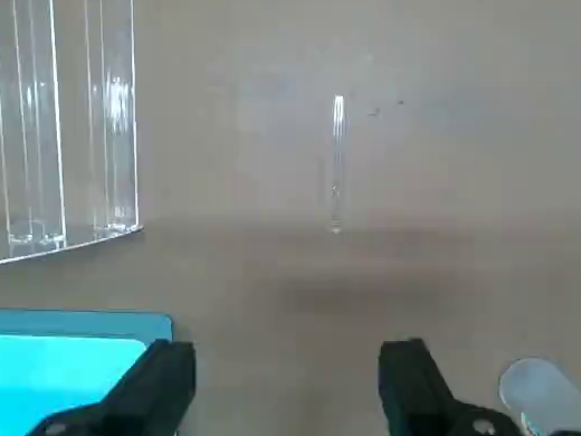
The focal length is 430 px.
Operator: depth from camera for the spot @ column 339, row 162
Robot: 55.0 centimeters
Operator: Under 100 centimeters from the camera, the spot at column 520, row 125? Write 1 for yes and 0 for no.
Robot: 1
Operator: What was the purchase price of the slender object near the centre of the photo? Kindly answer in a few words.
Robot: The photo cannot show its price.
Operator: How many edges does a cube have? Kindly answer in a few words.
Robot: Twelve edges.
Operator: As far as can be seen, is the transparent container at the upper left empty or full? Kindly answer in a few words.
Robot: It appears empty.
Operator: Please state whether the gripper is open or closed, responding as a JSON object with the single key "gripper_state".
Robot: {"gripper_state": "open"}
